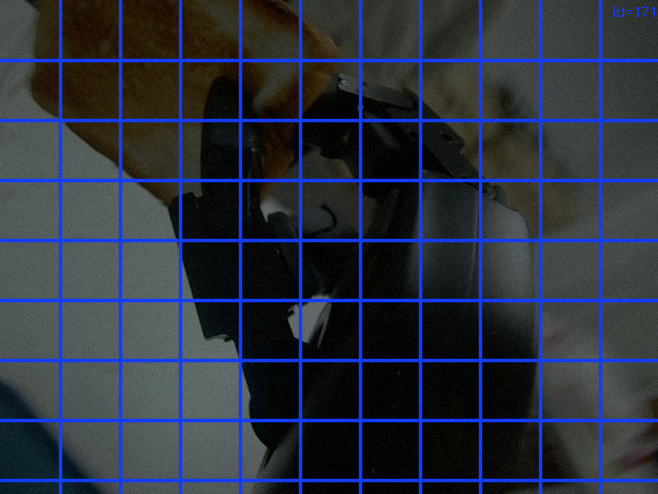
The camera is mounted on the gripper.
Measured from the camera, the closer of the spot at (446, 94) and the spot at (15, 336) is the spot at (15, 336).
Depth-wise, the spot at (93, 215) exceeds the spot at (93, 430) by 9 cm.
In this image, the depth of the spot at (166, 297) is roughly 31 cm.
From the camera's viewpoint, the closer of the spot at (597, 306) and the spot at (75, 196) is the spot at (75, 196).
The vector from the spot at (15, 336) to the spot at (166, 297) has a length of 12 cm.
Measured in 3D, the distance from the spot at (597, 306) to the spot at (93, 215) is 458 cm.
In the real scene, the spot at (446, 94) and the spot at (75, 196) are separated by 333 cm, point to point.
